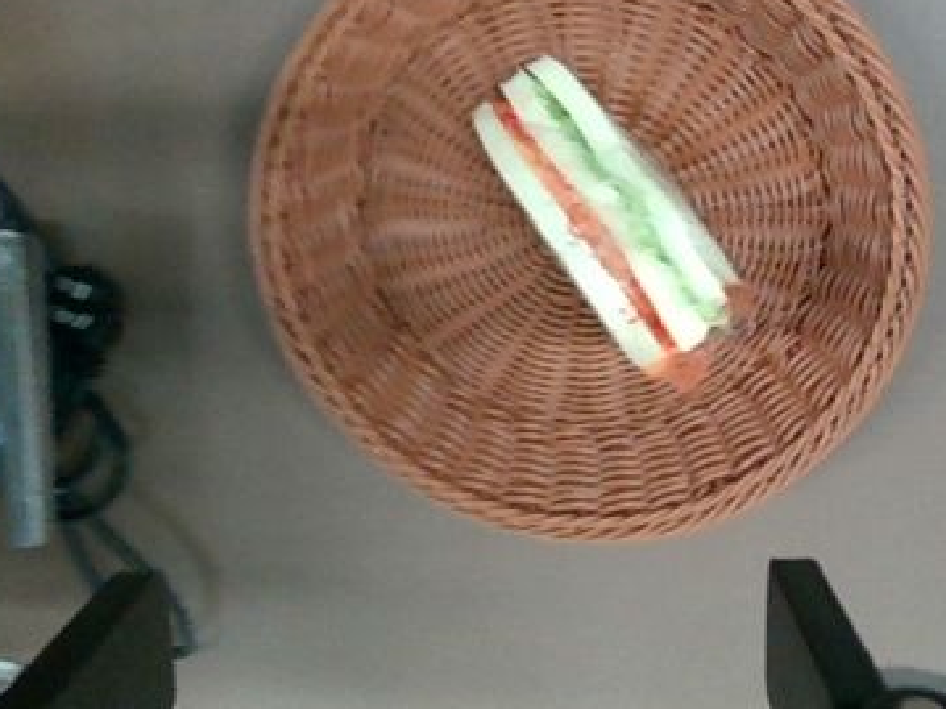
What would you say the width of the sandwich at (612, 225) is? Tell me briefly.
Looks like 53 millimeters.
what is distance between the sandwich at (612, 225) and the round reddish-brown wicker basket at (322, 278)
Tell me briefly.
155 millimeters
